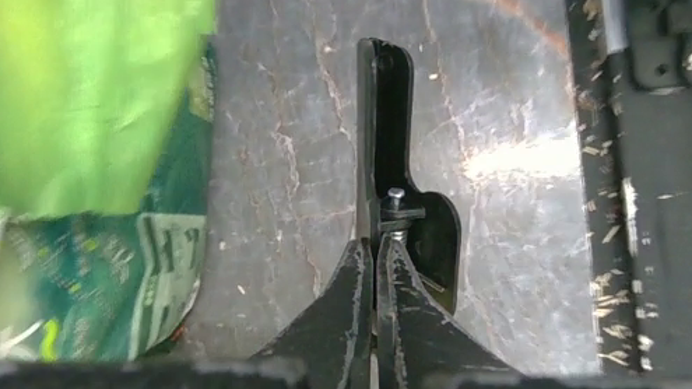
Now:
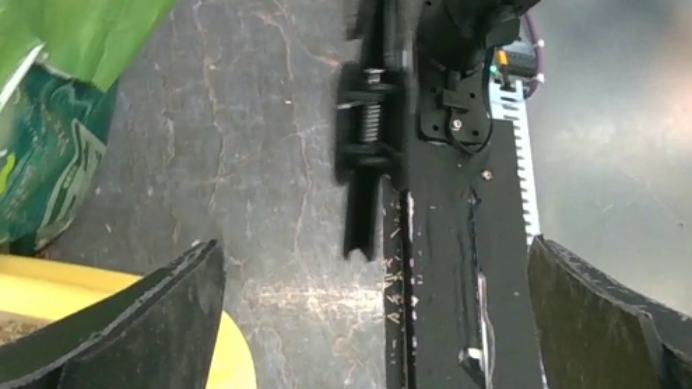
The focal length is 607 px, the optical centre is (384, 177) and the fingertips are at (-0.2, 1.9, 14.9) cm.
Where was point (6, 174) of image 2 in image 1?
[49, 345]
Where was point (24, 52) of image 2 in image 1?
out of view
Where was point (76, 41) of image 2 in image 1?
[71, 165]
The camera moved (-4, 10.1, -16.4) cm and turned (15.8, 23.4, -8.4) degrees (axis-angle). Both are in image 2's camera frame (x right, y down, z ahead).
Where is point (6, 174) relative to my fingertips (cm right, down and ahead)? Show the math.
In image 1: (49, 345)
Lens distortion: small
Without the rotation = (49, 345) rotated by (-15.8, -23.4, 8.4) degrees = (-569, 575)
Disparity in x = -569 - 6 = -575 px
Pixels from centre = -569 - 384 = -953 px
Depth = (focal length * move right - pixels from centre * move ahead) / disparity = (607 * (-4) - (-953) * (-16.4)) / (-575) = (-2428 - 15629.2) / (-575) = -18057.2 / (-575) = 31.4 cm
Right of the camera ~ -19.8 cm
Down from the camera ~ -0.2 cm
Offset = (right, down, depth) - fingertips = (-19.8, -0.2, 31.4) - (-0.2, 1.9, 14.9) = (-19.6, -2.1, 16.5) cm
Between the fingers? no
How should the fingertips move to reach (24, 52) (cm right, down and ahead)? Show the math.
In image 1: out of view, so can't triangulate
Depth ~ 28.8 cm
Right of the camera ~ -17.3 cm
Down from the camera ~ -6.0 cm
Offset = (right, down, depth) - fingertips = (-17.3, -6.0, 28.8) - (-0.2, 1.9, 14.9) = (-17.1, -7.9, 13.9) cm
Between the fingers? no
